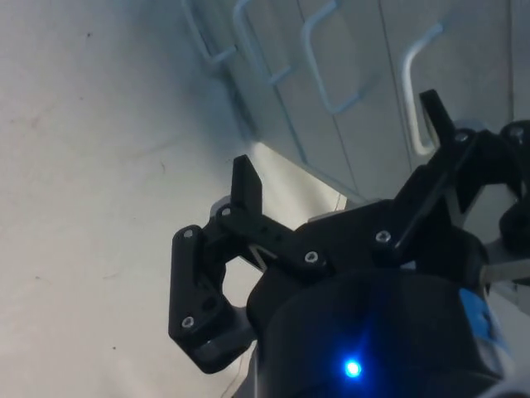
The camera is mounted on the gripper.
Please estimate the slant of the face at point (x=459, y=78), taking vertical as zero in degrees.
0
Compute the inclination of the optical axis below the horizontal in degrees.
47
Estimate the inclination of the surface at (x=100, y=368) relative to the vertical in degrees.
90
